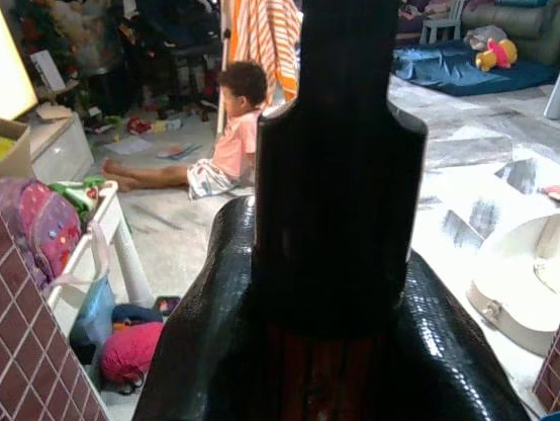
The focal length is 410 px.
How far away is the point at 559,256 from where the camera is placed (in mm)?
1117

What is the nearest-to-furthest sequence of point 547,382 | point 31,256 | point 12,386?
point 12,386, point 31,256, point 547,382

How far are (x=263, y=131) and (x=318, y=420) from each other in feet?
0.16

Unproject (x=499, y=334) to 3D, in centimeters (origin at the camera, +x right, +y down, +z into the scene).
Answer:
(54.5, 30.7, 100.9)

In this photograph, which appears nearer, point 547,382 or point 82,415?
point 82,415

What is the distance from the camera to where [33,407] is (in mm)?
521

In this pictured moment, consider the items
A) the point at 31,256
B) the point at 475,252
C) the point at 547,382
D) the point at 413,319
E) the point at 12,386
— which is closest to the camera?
the point at 413,319

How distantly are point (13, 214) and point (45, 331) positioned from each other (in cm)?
24.3

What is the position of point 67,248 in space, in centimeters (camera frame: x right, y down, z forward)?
(-40.7, 7.3, 78.1)

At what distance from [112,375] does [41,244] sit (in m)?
0.42

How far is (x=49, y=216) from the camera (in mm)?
762

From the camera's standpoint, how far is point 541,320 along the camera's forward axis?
38.00 inches

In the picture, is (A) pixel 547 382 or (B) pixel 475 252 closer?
(A) pixel 547 382

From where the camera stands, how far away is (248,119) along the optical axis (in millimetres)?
1618

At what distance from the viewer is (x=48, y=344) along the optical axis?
0.57 meters

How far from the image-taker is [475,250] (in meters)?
1.28

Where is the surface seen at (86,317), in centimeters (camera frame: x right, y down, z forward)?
(-45.9, 25.3, 96.5)

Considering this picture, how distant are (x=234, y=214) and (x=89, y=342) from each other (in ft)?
3.42

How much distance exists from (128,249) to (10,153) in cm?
36.2

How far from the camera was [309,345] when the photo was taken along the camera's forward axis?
0.06 meters

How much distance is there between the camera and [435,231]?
54.37 inches

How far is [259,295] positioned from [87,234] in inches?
35.25
